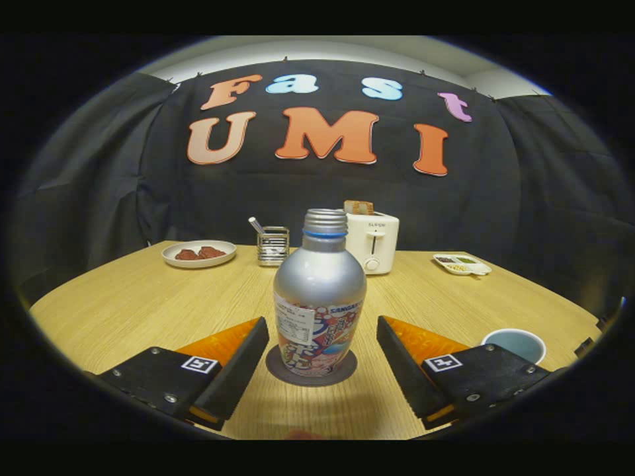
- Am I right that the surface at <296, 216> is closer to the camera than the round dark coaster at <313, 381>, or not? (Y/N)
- N.
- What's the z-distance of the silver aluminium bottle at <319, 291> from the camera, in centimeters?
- 13.2 cm.
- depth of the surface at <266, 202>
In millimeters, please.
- 758 mm.
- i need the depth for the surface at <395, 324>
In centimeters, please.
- 12.2 cm.
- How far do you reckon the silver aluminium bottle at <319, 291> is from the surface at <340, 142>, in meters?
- 0.699 m.
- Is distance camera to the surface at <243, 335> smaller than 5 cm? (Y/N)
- N.
